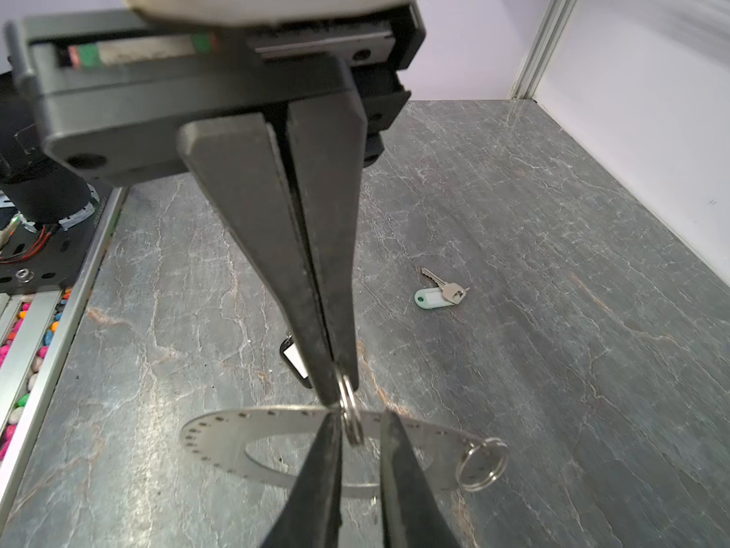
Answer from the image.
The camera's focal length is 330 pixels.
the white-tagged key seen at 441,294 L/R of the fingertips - Right
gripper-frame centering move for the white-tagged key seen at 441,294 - Right: 90 mm, then down: 114 mm
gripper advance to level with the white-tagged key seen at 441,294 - 225 mm
